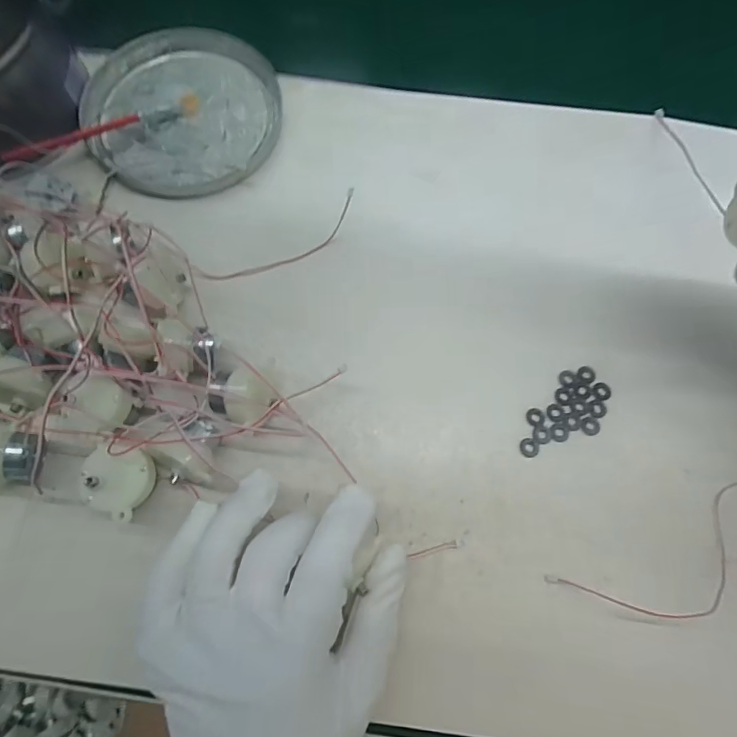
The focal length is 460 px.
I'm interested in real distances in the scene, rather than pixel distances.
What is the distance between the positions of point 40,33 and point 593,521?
16.73 inches

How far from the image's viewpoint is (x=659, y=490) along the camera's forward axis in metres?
0.255

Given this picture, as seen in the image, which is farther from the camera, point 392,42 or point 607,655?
point 392,42

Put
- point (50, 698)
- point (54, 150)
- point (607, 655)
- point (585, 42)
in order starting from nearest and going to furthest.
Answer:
point (607, 655)
point (54, 150)
point (50, 698)
point (585, 42)

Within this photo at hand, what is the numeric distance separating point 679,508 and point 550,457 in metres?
0.073

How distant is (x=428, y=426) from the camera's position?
0.264 metres

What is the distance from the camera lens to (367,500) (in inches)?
8.61

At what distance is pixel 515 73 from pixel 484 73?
0.189 feet

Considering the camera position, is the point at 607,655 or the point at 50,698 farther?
the point at 50,698

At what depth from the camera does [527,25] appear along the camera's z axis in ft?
2.782

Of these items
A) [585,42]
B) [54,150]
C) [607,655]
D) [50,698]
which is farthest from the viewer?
[585,42]

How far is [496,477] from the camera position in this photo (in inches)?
10.05

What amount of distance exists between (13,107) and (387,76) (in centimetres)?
81.2

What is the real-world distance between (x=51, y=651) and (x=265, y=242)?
0.253 metres

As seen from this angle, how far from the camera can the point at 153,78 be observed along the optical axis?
33.5 cm

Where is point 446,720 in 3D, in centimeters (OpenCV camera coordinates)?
(3.6, 16.1, 21.3)

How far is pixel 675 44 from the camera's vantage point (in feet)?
2.483

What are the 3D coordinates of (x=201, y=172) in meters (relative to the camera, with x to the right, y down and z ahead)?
(-0.112, -0.131, 0.310)

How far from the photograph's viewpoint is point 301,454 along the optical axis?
25.7 centimetres

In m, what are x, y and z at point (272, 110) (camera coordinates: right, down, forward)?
(-0.067, -0.181, 0.325)

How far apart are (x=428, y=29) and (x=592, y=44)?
11.65 inches

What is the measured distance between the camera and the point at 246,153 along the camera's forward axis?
0.315m
